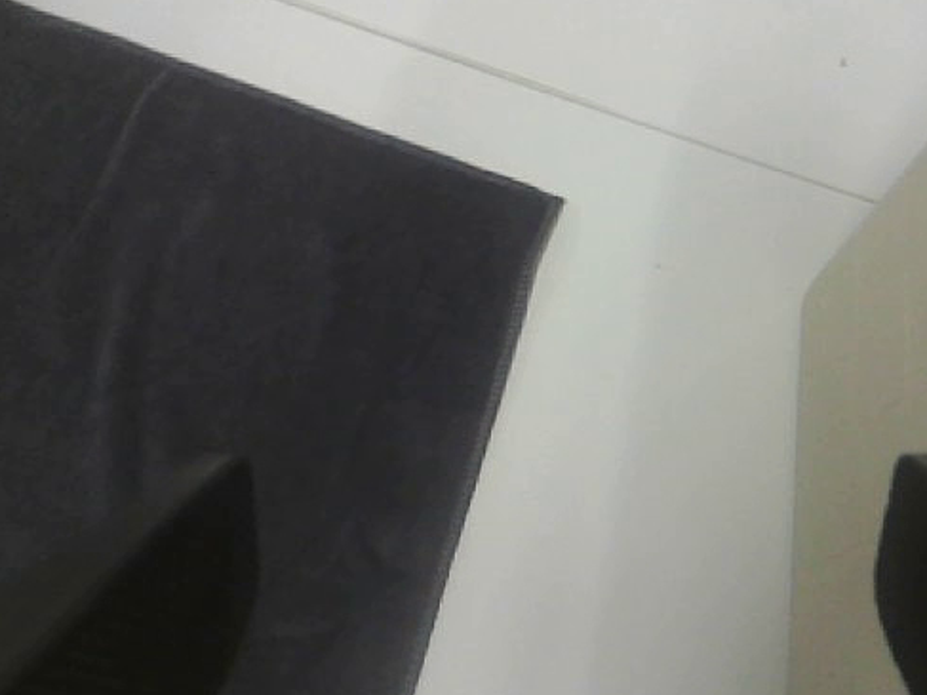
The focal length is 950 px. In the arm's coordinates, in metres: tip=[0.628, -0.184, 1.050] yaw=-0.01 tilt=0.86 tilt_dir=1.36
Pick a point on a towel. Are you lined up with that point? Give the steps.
Towel: pixel (191, 387)
Spot straight below the gripper: (379, 689)
Error right in the image ≈ -0.088 m
Error up in the image ≈ 0.117 m
Image right, in the arm's axes = (cos(yaw), sin(yaw)) = (cos(-0.01), sin(-0.01)) = (1.000, -0.010)
Image up, in the arm's axes = (-sin(yaw), cos(yaw)) = (0.010, 1.000)
Move = error right · image right + error up · image up = -0.088 · (1.000, -0.010) + 0.117 · (0.010, 1.000) = (-0.087, 0.118) m
New position = tip + move = (0.628, -0.184) + (-0.087, 0.118) = (0.541, -0.066) m
Distance to move = √((-0.087)² + 0.118²) = 0.147 m
Lined up (within 0.02 m)? 0.147 ≥ 0.02, so no
